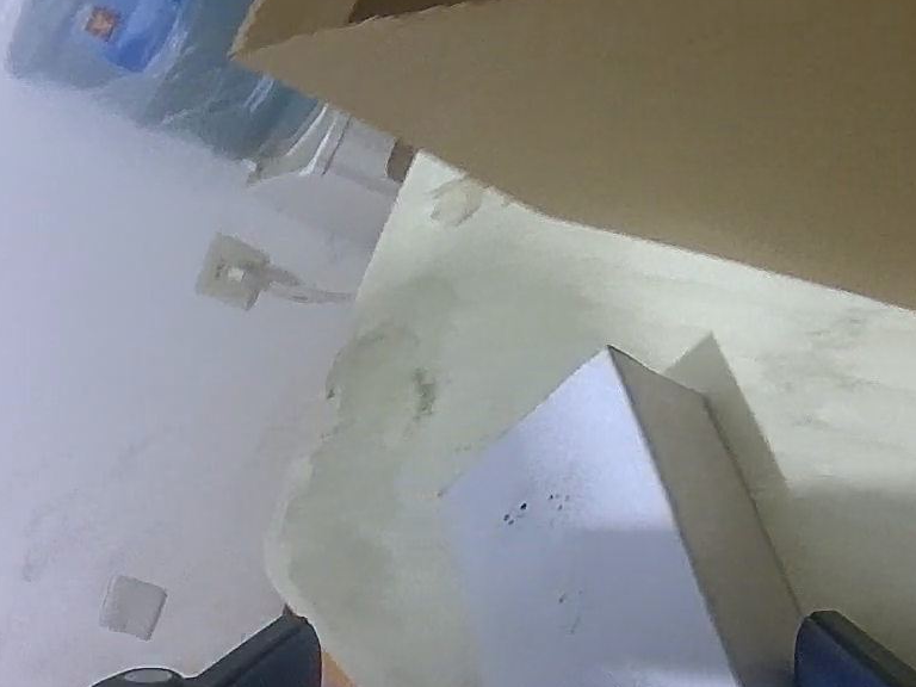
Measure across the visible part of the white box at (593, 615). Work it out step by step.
True span ~ 5.8 cm
Endpoints: (478, 646), (779, 565)
Span in pixels = sqrt((779 - 478)**2 + (646 - 565)**2) = 312 px
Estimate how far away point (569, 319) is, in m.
0.254
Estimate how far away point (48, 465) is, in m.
1.016
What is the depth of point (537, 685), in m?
0.155
